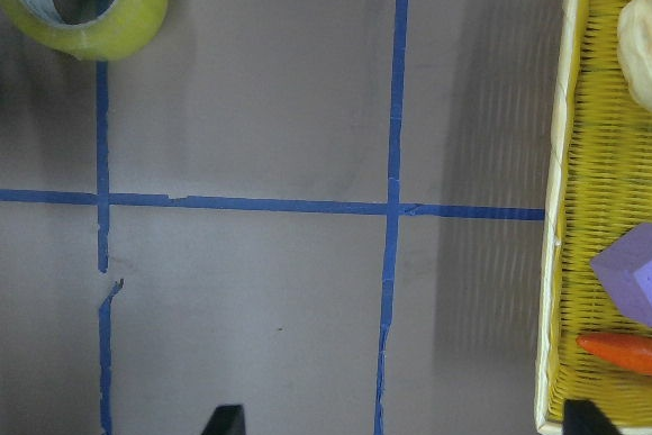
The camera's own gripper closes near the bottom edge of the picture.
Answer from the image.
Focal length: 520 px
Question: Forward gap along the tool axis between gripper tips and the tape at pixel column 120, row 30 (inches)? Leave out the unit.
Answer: 9.5

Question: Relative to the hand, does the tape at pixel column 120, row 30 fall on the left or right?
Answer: left

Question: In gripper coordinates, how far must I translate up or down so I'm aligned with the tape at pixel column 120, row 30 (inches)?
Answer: up 7.0

